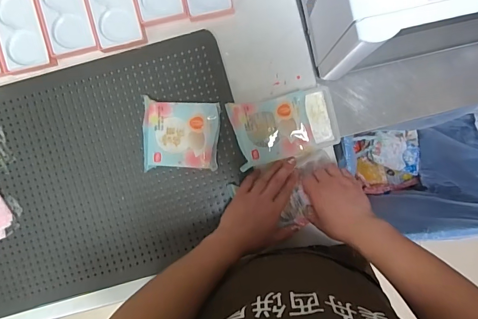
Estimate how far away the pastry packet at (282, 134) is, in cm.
62.0
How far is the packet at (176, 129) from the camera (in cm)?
61.8
